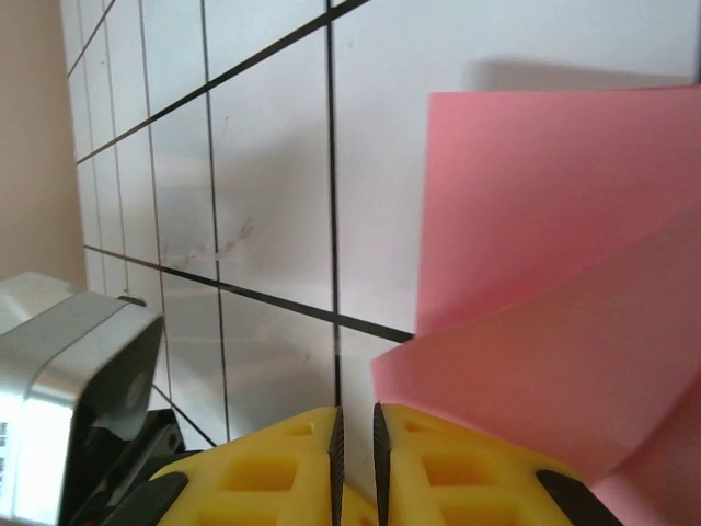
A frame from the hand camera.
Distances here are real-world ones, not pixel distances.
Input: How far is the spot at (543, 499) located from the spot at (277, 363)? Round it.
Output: About 14 cm apart.
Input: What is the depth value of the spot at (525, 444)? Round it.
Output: About 10 cm.
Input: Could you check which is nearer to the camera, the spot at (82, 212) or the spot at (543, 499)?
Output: That would be the spot at (543, 499).
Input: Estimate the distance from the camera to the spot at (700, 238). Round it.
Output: The camera is 7 cm from the spot at (700, 238).
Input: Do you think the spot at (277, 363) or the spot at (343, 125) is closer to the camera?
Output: The spot at (343, 125), by the look of it.
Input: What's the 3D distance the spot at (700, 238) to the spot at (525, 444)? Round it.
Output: About 6 cm, straight-line.
